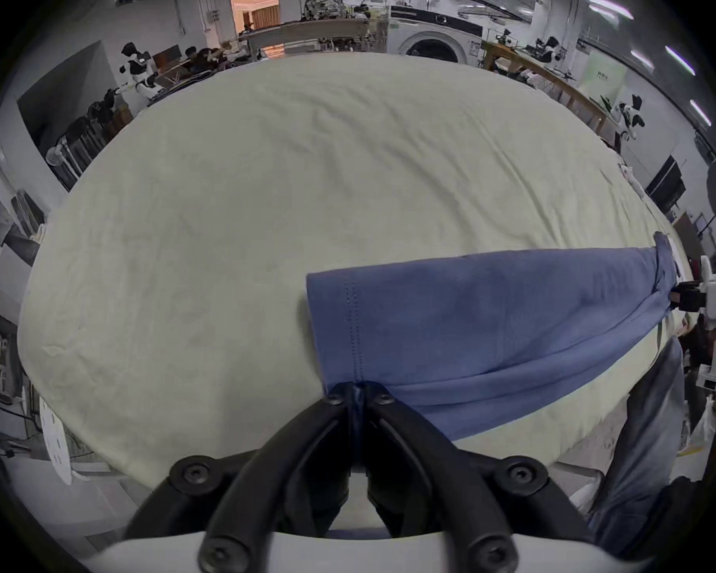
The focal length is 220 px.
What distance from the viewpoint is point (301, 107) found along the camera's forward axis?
0.749ft

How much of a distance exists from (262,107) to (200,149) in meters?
0.114

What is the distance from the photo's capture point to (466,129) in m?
0.225

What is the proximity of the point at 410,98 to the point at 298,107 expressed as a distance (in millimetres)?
167

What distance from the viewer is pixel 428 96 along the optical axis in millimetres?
268

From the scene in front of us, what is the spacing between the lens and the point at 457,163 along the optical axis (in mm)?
191

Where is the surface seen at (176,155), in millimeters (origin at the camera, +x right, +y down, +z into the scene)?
(-233, -168, 190)

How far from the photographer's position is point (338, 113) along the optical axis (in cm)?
21.9

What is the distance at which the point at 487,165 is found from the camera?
7.77 inches

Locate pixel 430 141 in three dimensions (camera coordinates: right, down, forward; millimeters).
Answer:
(79, -157, 202)

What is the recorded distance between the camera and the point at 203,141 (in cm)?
19.9

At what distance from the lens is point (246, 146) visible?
0.627ft

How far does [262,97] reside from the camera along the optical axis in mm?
254

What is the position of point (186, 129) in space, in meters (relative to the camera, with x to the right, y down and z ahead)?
(-0.265, -0.243, 0.220)
